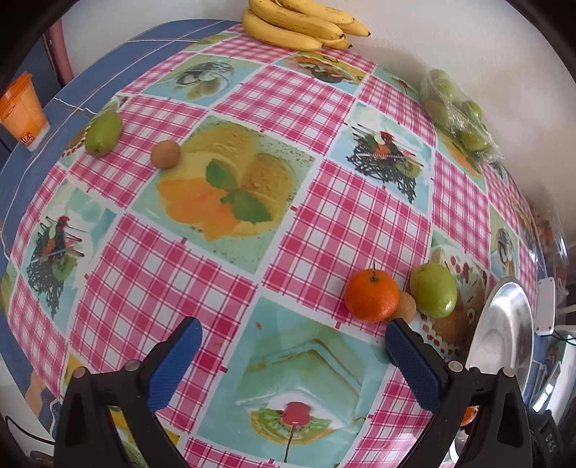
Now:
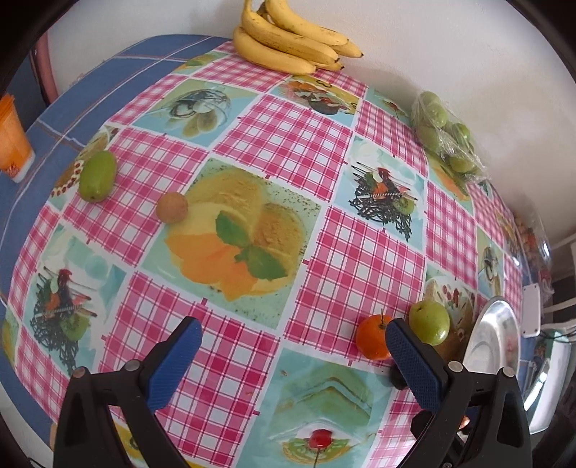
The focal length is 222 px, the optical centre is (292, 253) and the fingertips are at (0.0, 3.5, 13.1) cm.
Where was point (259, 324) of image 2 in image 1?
[236, 267]
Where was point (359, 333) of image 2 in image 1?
[348, 288]
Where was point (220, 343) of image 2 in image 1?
[193, 285]
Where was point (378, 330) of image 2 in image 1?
[369, 282]
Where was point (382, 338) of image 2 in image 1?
[372, 293]
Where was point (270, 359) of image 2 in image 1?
[244, 307]
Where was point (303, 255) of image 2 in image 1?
[291, 201]
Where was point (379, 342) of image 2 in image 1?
[369, 296]
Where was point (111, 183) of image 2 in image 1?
[115, 140]
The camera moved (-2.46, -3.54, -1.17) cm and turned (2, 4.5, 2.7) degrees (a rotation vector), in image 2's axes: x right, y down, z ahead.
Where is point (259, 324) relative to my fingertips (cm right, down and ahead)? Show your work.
Same point in image 1: (236, 267)
Lens distortion: small
With the camera's turn undone = (236, 267) rotated by (-2, -4.5, -2.7) degrees = (218, 278)
Shift in y = 278 − 324 = -46 px
Pixels from centre = 278 − 253 = 25 px
Depth = (focal length × move down − pixels from centre × move ahead) ÷ shift = (222 × (-3.54) − 25 × (-1.17)) ÷ (-46) = (-785.88 − (-29.25)) ÷ (-46) = -756.63 ÷ (-46) = 16.4 cm
Right of the camera ≈ -2.6 cm
Down from the camera ≈ 5.5 cm
Offset = (right, down, depth) − fingertips = (-2.6, 5.5, 16.4) − (0.0, 3.5, 13.1) = (-2.6, 2.0, 3.3) cm
Would the fingertips close on that exact spot? no
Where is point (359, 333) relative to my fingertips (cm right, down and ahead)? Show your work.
Same point in image 1: (348, 288)
Lens distortion: too large to triangulate
Depth by eye ≈ 15.7 cm
Right of the camera ≈ 5.1 cm
Down from the camera ≈ 6.1 cm
Offset = (right, down, depth) − fingertips = (5.1, 6.1, 15.7) − (0.0, 3.5, 13.1) = (5.1, 2.6, 2.6) cm
Would the fingertips close on that exact spot? no
